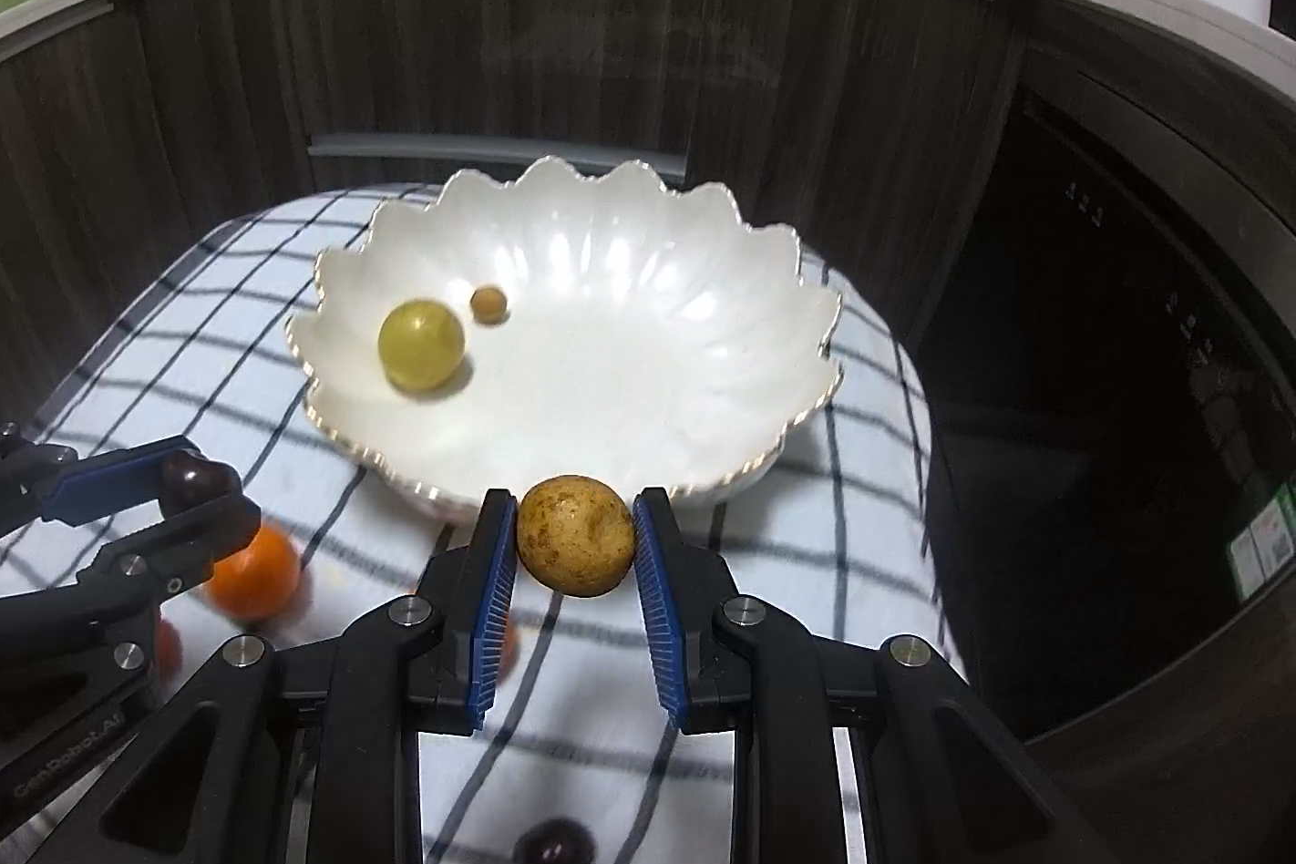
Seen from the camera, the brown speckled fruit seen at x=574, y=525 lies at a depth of 0.11 m.
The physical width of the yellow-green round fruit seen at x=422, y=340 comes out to 0.05 m.
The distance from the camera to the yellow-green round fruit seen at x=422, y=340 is 0.28 m.
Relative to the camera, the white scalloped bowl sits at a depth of 0.34 m.
